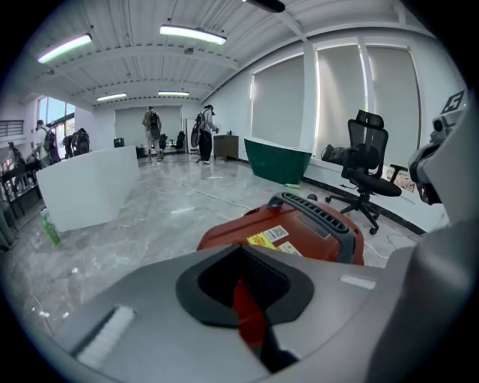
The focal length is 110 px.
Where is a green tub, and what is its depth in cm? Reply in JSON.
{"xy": [280, 164], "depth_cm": 157.0}
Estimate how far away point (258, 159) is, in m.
1.822
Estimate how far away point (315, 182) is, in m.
1.689
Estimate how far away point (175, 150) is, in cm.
545.8
